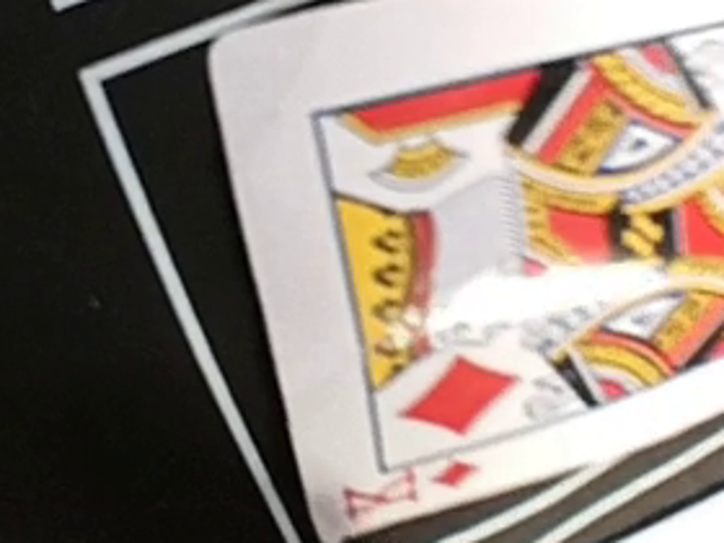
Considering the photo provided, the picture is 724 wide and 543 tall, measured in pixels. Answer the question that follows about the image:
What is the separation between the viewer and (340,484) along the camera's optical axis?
0.099 meters

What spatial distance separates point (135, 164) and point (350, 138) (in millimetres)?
21

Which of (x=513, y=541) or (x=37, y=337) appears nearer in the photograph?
(x=37, y=337)

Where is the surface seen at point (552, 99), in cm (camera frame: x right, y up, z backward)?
(2.0, 1.8, -9.0)

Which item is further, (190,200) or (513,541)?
(513,541)

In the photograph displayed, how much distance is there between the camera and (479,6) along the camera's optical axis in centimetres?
8.5

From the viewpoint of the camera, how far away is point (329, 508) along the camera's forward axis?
0.328 feet

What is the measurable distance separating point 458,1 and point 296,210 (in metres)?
0.027

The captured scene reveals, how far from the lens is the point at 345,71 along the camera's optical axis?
83 mm

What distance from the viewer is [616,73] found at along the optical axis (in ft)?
0.302

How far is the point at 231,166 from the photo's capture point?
83 mm

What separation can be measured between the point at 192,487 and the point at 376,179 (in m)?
0.040

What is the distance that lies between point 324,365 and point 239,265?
1.4 centimetres

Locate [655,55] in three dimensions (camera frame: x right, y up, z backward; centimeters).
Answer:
(3.3, 2.4, -9.3)

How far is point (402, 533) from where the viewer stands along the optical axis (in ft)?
0.343

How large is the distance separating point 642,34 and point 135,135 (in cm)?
5.6

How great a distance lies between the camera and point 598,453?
0.357 feet

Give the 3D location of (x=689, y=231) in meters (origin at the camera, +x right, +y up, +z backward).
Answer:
(0.039, 0.004, -0.100)

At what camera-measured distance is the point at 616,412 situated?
0.350 ft

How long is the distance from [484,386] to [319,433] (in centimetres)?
2.0
